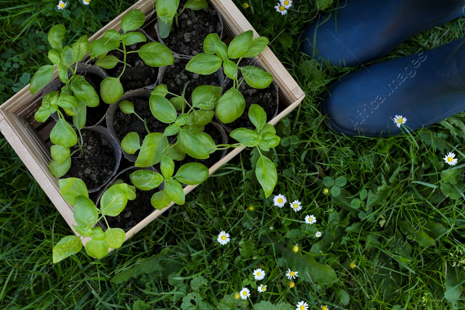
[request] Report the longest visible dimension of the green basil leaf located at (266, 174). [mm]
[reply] 48 millimetres.
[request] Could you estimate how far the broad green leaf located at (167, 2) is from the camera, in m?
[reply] 0.684 metres.
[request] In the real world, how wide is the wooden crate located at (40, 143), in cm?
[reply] 25.3 centimetres.
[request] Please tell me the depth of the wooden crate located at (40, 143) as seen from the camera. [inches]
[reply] 32.5 inches.
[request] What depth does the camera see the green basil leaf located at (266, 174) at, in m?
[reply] 0.686 metres.
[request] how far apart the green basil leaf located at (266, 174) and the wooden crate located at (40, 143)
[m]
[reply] 0.340 metres.
